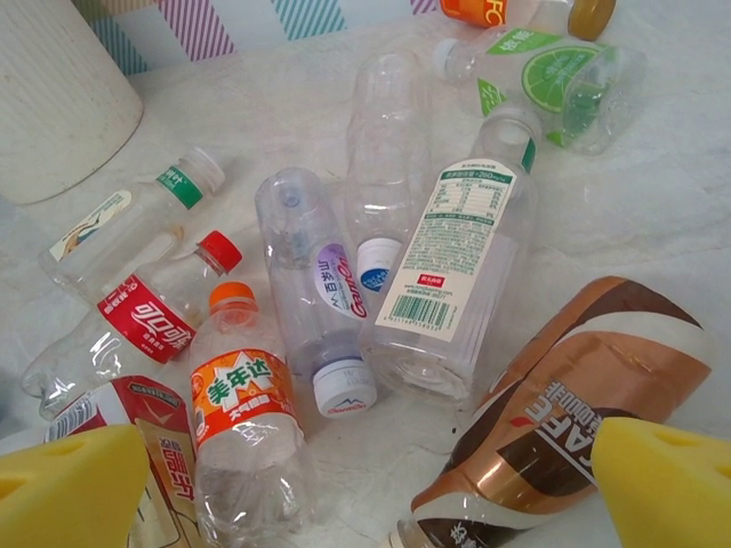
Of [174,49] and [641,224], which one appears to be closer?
[641,224]

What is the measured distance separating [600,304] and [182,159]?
357 millimetres

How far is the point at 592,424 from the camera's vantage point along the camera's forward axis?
0.551ft

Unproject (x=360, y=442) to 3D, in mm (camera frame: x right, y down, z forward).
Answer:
(0, 93, 249)

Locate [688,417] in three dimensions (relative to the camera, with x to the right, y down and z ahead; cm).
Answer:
(15.1, 6.5, 20.5)

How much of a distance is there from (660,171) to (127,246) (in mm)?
395

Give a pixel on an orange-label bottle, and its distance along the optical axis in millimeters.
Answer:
[233, 394], 224 millimeters

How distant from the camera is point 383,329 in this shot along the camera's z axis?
205 mm

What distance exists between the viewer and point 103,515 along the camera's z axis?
8.0 cm

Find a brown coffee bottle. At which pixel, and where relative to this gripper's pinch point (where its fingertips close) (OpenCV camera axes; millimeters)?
[571, 424], offset (79, 21, 77)

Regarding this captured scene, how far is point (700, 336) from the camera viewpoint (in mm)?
170

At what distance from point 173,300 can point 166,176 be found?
0.14 meters

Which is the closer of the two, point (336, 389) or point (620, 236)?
point (336, 389)

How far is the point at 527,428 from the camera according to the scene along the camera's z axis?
17.5cm

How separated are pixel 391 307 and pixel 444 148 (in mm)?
200

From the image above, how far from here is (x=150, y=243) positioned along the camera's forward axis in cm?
38.7

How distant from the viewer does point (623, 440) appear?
83mm

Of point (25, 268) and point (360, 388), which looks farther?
point (25, 268)

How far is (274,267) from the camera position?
0.28 meters
